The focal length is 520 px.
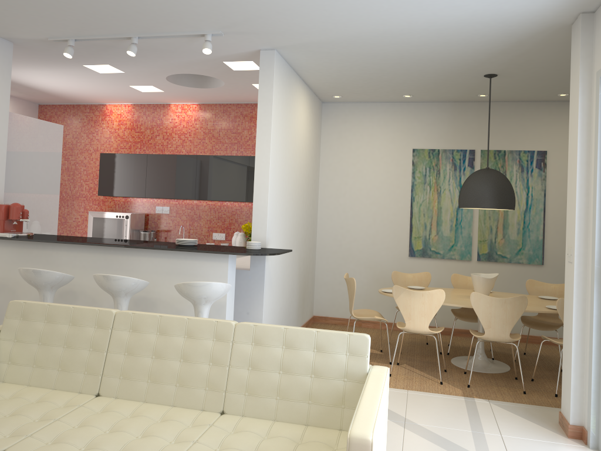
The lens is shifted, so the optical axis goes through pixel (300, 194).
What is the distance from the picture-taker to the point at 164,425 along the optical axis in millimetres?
2696

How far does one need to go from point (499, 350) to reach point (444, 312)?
93cm

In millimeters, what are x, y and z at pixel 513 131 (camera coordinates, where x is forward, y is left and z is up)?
(6976, -2856, 853)

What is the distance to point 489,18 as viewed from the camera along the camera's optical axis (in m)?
4.16

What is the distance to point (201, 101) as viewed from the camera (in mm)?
7919

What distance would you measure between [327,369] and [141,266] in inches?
98.2

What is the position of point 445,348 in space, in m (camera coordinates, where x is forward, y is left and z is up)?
(6.34, -1.77, -1.88)

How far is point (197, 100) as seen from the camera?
25.9 ft

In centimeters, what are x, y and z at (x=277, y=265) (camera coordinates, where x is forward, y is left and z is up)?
(553, 25, -75)

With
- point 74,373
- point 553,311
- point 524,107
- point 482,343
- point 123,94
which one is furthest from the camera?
point 123,94

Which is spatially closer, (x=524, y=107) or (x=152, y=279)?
(x=152, y=279)

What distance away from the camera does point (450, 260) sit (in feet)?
23.3

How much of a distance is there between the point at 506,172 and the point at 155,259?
4735 millimetres

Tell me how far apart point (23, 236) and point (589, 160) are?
5.07 metres

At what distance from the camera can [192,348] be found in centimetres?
303

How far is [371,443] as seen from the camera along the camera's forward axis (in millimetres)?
1988

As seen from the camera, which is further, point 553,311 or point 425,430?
point 553,311

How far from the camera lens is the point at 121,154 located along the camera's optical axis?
312 inches

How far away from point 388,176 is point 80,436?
551 cm

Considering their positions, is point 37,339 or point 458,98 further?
point 458,98

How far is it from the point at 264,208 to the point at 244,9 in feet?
6.21

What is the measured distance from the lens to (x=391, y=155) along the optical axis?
7336mm

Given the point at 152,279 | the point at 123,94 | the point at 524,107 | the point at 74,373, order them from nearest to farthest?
the point at 74,373 < the point at 152,279 < the point at 524,107 < the point at 123,94
